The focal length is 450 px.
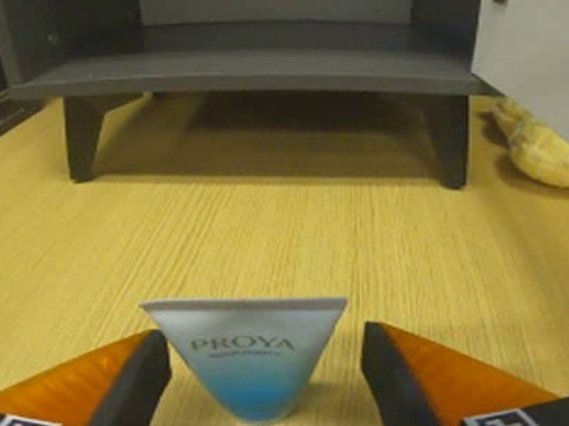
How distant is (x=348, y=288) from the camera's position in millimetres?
201

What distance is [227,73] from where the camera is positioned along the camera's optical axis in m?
0.21

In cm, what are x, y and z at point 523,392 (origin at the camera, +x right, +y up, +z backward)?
(5.8, -5.0, -8.9)

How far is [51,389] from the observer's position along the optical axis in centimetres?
9.3

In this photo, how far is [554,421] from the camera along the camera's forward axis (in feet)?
0.22

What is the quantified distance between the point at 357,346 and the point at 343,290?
0.03 metres

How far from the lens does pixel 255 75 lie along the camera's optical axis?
21.2 cm

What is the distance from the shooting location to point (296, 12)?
36.2 cm

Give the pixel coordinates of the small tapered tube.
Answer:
(248, 357)

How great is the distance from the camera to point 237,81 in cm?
21.4

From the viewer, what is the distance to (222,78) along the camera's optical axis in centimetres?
21.4

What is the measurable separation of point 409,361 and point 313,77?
0.16 metres

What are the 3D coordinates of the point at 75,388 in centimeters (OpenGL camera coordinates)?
(-5.1, -5.1, -9.6)
